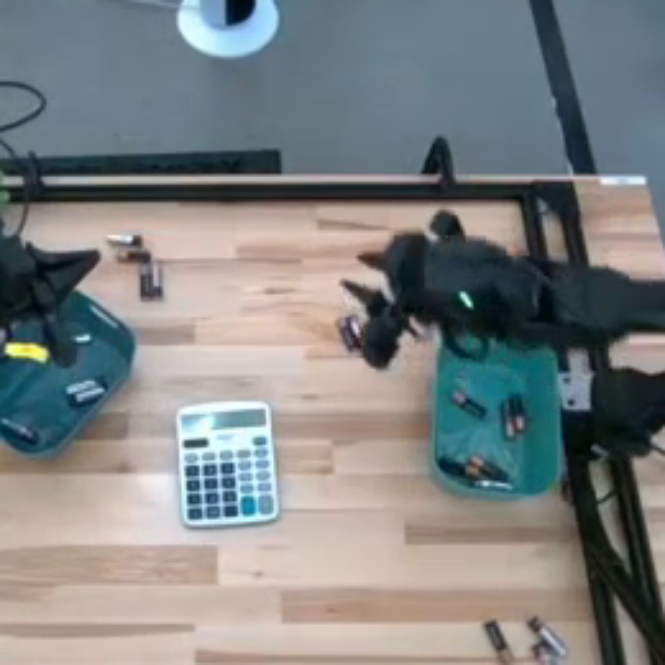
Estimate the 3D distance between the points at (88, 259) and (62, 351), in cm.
11.7
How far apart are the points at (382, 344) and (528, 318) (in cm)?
14.6
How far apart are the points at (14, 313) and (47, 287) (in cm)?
4.2
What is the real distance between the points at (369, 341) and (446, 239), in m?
0.139
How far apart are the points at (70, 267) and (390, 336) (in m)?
0.337
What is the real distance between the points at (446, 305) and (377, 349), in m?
0.080
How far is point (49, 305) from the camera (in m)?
0.829
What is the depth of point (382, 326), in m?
0.819
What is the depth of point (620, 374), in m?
0.903
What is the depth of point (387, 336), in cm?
82.1
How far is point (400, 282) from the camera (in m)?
0.779
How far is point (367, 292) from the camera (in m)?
0.870
